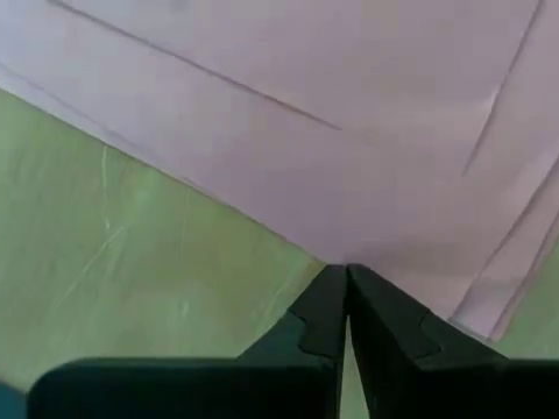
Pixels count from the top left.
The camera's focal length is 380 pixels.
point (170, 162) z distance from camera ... 10 cm.
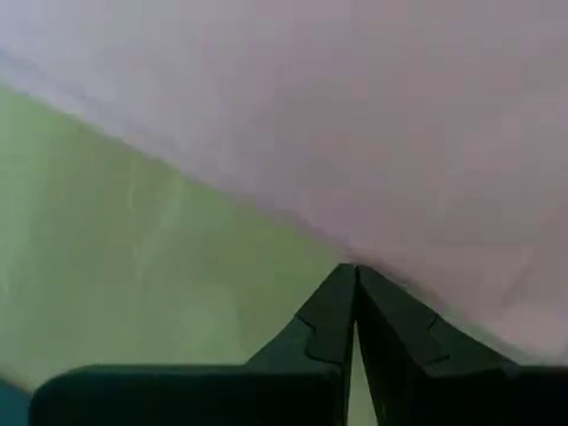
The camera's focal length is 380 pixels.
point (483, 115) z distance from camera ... 10 cm.
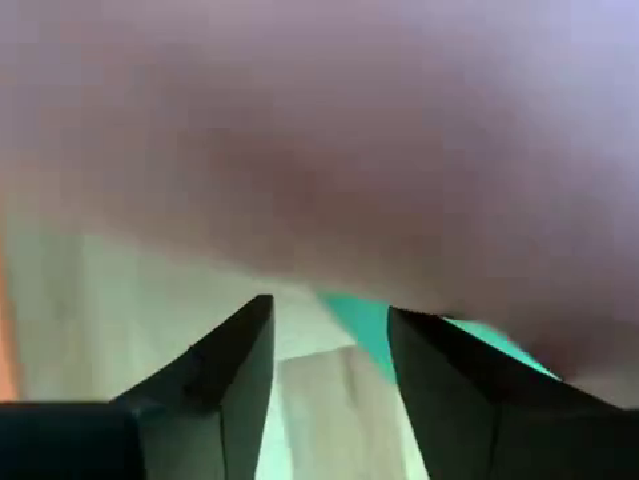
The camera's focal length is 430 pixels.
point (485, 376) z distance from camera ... 7 cm.
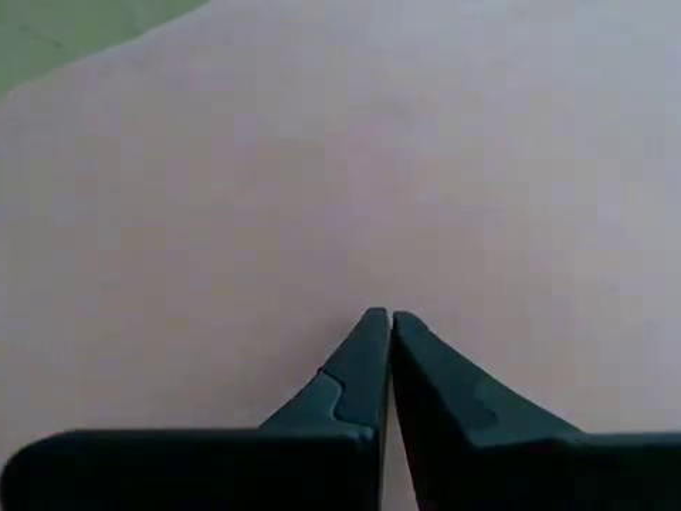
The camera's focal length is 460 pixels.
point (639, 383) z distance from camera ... 11 cm.
